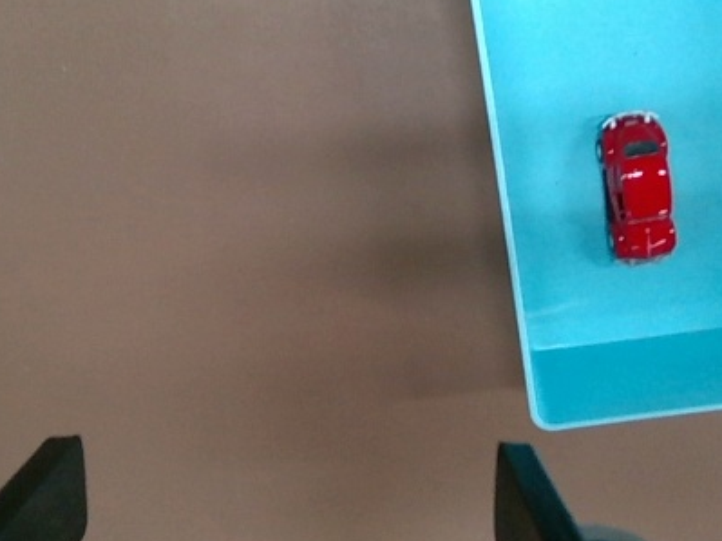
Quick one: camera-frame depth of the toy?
494 mm

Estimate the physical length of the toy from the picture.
105 mm

